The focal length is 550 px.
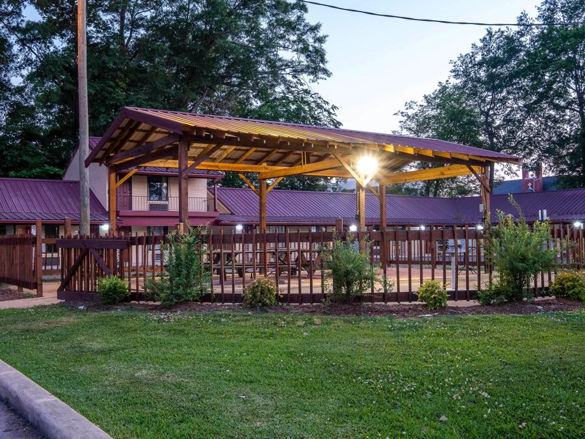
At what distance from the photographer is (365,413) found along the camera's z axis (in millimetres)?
4004

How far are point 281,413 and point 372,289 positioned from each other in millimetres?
5142

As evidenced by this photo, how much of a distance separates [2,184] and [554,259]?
2347 cm

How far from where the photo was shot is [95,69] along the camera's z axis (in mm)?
33156

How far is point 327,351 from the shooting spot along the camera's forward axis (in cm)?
587

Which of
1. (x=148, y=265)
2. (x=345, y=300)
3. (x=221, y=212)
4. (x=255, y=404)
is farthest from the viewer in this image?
(x=221, y=212)

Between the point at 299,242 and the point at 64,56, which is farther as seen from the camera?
the point at 64,56

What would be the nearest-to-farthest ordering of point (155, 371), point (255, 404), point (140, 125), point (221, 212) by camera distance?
point (255, 404) → point (155, 371) → point (140, 125) → point (221, 212)

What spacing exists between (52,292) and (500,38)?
41.3 meters

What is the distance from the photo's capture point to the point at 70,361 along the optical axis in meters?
5.84

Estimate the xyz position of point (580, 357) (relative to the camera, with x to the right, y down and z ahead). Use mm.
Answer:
(2753, 1319, 5285)

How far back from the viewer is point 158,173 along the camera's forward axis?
27219mm

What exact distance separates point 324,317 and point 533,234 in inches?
140

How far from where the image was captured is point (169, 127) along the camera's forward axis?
10602 mm

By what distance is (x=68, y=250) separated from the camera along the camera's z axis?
11812mm

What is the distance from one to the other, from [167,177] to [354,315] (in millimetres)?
22114

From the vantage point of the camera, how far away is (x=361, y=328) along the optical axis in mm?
7227

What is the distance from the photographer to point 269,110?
117 feet

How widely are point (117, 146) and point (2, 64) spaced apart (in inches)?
956

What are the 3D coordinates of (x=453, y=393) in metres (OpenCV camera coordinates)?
(1.28, 1.38, 4.38)

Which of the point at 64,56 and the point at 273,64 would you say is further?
the point at 273,64

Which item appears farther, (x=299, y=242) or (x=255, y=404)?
(x=299, y=242)

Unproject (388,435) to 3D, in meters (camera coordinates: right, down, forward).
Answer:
(0.63, 1.41, 3.60)
